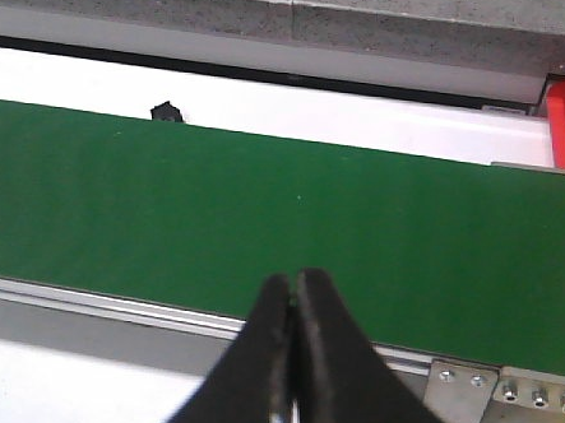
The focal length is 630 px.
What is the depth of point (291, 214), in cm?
38.5
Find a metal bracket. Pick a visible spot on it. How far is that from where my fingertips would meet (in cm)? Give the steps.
Where the fingertips would meet: at (309, 321), depth ≈ 11.7 cm
Metal bracket: at (459, 387), depth ≈ 32.4 cm
Forward = object depth - fingertip depth = 32.4 - 11.7 = 20.7 cm
Right of the fingertips ≈ 8.2 cm
Down from the fingertips ≈ 9.0 cm
Distance = √(forward² + right² + down²) = √(20.7² + 8.2² + 9.0²) = 24.0 cm
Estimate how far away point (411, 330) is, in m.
0.33
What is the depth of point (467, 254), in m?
0.36
